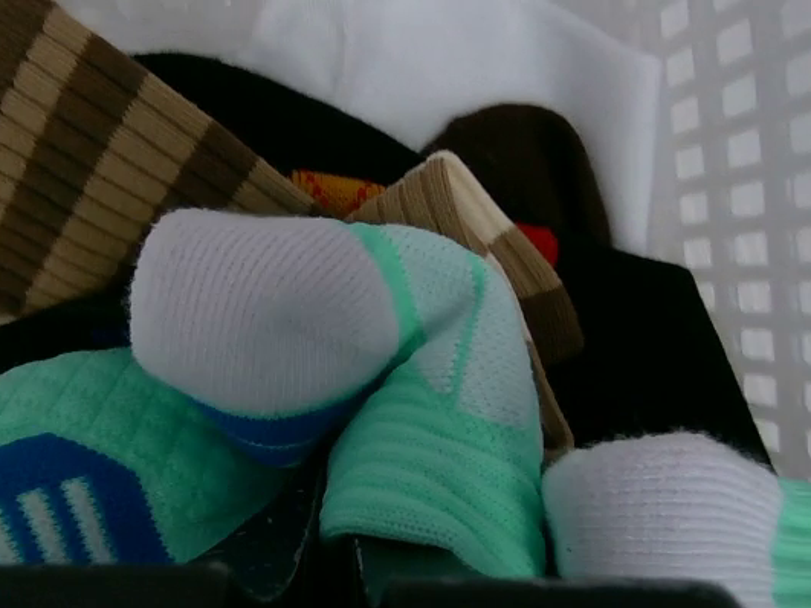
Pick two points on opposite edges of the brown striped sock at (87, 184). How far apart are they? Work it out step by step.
Actual size ~ 5.0 cm
Opposite edges: (87, 31), (87, 291)
Size in the image = 291 - 31 = 260 px
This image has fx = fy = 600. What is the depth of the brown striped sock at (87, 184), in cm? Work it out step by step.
Distance from the camera = focal length * actual size / size in the image = 600 * 5.0 / 260 = 11.5 cm
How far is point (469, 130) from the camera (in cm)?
14.3
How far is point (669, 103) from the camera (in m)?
0.14
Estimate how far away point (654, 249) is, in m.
0.15
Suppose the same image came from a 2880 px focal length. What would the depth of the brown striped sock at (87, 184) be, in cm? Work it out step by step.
Distance from the camera = focal length * actual size / size in the image = 2880 * 5.0 / 260 = 55.4 cm
